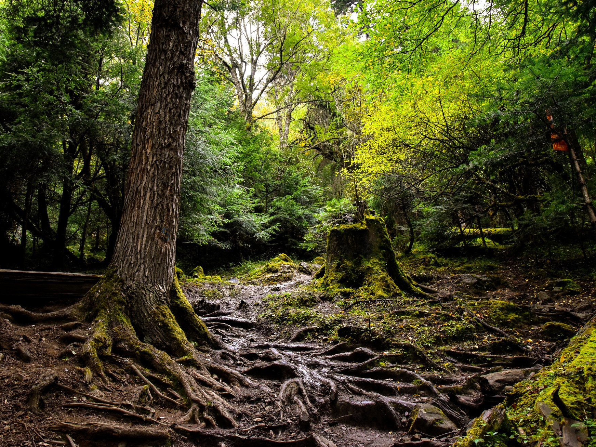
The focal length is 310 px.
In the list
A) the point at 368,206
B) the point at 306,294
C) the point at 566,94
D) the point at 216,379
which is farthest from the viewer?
the point at 368,206

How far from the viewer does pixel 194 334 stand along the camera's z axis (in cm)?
493

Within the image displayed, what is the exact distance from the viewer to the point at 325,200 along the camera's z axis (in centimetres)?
2201

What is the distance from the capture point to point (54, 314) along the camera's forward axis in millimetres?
3819

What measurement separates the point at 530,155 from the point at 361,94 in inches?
520

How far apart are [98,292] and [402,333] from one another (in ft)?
16.3

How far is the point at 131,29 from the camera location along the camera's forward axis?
44.8ft

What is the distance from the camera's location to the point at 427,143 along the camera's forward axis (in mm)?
10887

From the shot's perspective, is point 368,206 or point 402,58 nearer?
point 402,58

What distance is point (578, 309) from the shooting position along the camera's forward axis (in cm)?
609

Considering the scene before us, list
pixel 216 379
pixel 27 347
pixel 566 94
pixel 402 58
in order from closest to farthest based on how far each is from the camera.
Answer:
pixel 27 347 < pixel 216 379 < pixel 566 94 < pixel 402 58

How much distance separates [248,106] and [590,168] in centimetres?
1906

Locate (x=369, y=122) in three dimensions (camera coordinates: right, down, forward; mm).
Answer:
(3054, -4376, 13610)

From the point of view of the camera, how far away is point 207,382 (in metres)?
3.88

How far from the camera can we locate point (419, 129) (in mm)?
10865

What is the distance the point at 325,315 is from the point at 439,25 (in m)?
5.74

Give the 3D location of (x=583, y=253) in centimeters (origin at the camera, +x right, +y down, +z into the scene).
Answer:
(736, 78, 843)

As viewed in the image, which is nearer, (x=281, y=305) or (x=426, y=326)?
(x=426, y=326)

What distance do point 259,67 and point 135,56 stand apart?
14580mm

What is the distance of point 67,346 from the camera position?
10.9ft

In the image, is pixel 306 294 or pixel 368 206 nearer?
pixel 306 294

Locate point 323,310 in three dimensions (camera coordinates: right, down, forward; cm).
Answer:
(57, 199, 719)

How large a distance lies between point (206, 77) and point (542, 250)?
12357 mm
